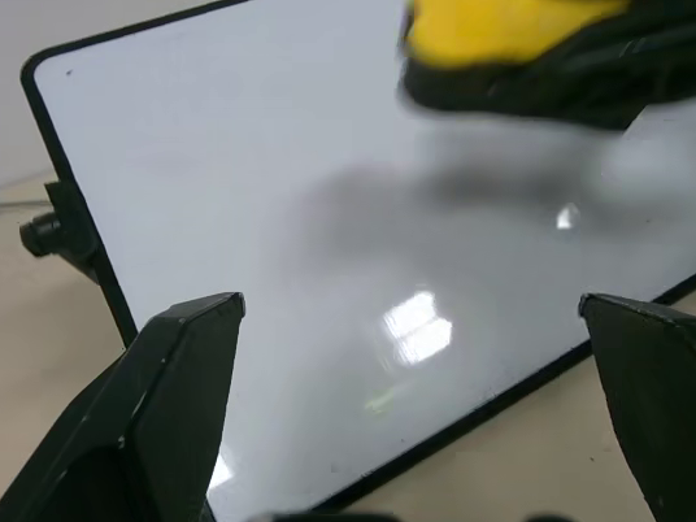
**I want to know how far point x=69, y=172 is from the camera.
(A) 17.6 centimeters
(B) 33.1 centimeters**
A

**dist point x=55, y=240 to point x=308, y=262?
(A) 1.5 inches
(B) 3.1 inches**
B

